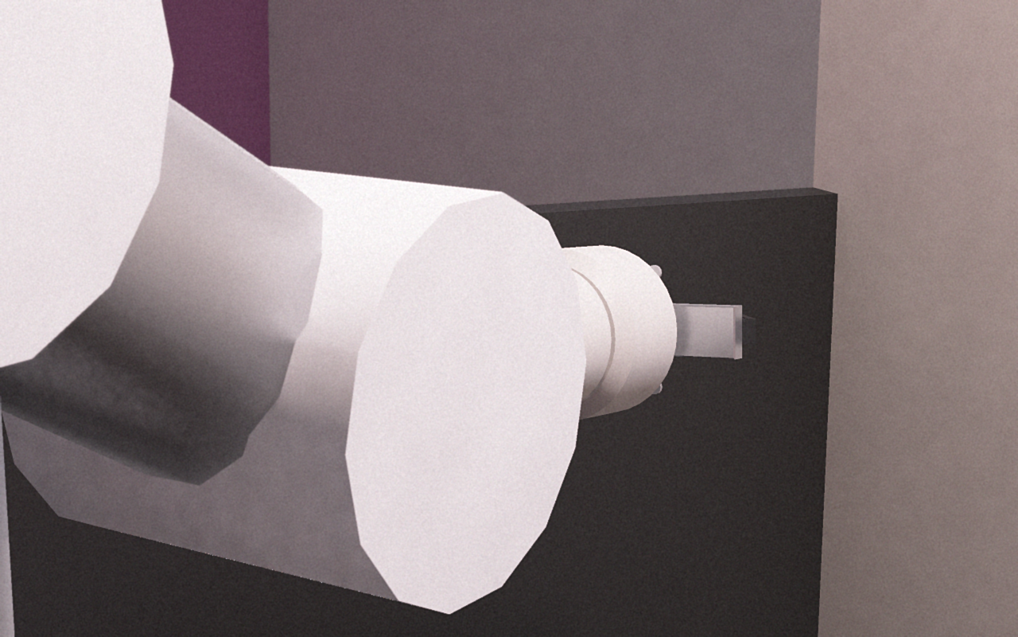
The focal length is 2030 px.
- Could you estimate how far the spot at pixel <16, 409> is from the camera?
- About 0.462m.
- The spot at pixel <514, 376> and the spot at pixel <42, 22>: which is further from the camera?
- The more distant is the spot at pixel <514, 376>.
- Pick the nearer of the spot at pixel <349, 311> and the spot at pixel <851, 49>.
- Going with the spot at pixel <349, 311>.
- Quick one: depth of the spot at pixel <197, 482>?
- That's 0.501m.
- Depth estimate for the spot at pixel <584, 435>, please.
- Roughly 0.866m.
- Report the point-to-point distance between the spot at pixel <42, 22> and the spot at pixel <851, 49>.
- About 0.554m apart.
